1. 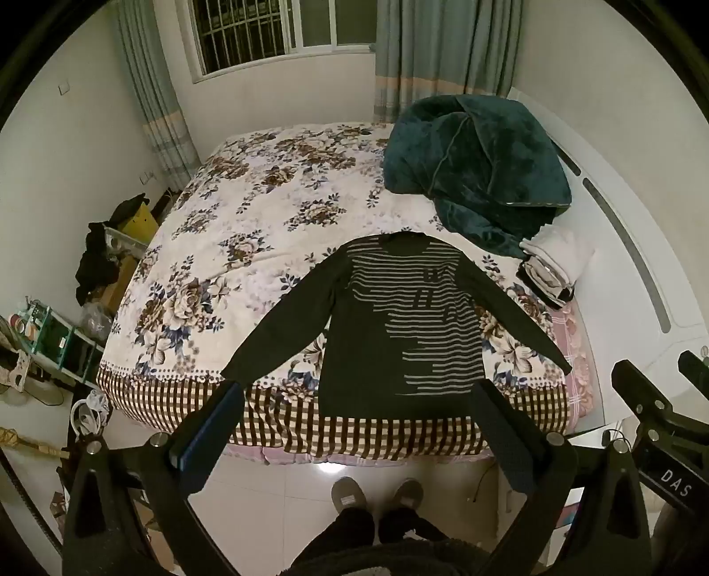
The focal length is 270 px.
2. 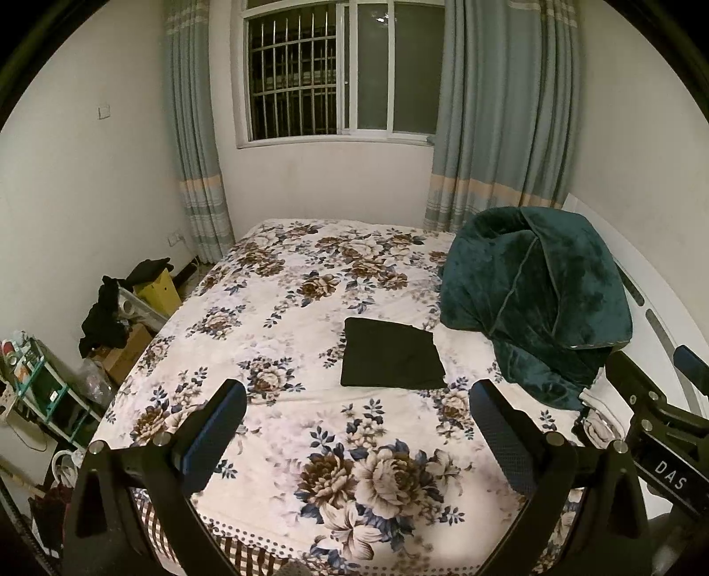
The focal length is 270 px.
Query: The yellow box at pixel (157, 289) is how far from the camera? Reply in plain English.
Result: The depth is 143.1 cm.
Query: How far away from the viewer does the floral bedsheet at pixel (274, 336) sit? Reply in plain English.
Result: 92.7 cm.
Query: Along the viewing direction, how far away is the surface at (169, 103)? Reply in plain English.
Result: It's roughly 118.3 cm from the lens.
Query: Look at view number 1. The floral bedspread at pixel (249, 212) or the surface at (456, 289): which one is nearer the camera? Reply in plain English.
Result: The surface at (456, 289) is the nearer one.
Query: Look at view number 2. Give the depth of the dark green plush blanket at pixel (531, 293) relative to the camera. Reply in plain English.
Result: It's roughly 85.0 cm from the lens.
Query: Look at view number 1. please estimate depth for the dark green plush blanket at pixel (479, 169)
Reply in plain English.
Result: Close to 96.2 cm.
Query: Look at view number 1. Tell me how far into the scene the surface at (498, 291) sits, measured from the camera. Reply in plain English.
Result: I'd estimate 83.0 cm.
